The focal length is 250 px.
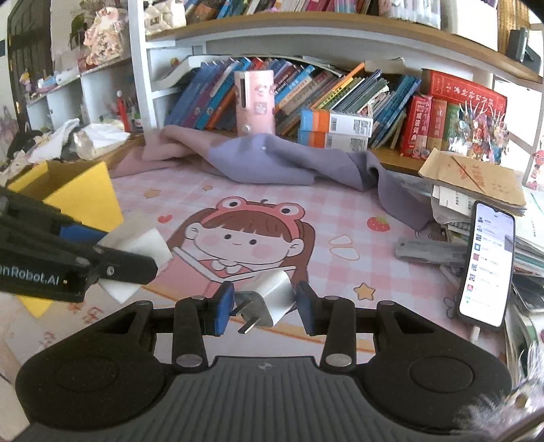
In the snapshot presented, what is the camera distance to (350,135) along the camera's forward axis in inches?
18.28

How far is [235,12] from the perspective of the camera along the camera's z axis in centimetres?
42.6

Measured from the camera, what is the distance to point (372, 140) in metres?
0.501

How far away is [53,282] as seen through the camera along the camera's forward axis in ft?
0.272

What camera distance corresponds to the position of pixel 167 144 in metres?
0.511

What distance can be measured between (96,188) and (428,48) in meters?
0.678

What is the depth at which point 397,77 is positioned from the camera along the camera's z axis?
44.2 cm

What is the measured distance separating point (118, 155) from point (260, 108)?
403mm

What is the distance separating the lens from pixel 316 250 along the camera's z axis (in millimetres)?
321

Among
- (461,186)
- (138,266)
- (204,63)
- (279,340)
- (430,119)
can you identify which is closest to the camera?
(138,266)

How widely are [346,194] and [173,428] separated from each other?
0.436m

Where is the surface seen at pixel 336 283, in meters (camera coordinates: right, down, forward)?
(0.083, 0.064, 0.277)

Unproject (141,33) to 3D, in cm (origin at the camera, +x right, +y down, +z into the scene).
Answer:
(-30.4, -48.1, 43.8)

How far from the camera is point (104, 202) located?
1.042ft

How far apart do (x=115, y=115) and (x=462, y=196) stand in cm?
107.5

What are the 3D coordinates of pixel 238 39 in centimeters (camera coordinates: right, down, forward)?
(-7.7, -56.0, 60.8)

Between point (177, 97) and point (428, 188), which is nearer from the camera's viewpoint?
point (428, 188)

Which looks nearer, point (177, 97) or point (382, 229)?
point (382, 229)

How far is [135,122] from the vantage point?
691mm

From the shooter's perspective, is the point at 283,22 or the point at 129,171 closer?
the point at 283,22

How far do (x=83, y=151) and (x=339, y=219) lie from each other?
60.4cm

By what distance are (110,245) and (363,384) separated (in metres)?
0.153

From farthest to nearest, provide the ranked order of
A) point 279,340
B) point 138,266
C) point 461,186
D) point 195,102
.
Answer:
point 195,102 → point 461,186 → point 279,340 → point 138,266
